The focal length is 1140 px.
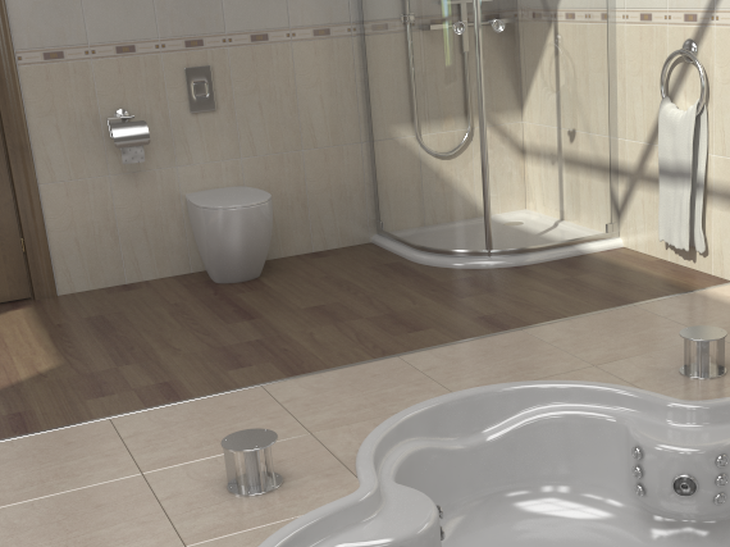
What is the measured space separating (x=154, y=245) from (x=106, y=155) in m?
0.46

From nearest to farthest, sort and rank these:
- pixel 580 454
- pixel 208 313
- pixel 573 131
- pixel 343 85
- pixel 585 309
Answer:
pixel 580 454
pixel 585 309
pixel 208 313
pixel 573 131
pixel 343 85

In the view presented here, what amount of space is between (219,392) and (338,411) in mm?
473

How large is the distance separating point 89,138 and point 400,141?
4.51ft

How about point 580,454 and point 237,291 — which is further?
point 237,291

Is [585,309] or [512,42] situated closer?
[585,309]

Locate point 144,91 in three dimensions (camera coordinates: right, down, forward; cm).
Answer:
(-97, -80, 519)

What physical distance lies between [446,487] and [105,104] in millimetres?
2567

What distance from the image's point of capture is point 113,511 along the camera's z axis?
2.98 m

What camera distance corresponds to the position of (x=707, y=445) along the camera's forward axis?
3.15 meters

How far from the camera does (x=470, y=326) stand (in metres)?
4.26

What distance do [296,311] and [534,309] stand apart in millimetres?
970

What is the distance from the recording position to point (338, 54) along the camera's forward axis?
549 cm

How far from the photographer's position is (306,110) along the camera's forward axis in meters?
5.48

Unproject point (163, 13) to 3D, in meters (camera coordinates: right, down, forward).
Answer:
(-0.88, -1.14, 5.15)

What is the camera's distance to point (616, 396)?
136 inches

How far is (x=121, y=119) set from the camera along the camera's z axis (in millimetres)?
5069

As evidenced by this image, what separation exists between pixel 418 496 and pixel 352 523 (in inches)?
8.9

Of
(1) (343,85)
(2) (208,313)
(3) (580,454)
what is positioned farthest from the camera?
(1) (343,85)

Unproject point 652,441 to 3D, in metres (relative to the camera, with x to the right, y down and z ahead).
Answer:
(0.83, 0.48, 3.21)

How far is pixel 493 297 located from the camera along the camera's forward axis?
461cm

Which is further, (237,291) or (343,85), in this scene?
(343,85)

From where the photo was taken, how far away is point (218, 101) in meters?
5.32
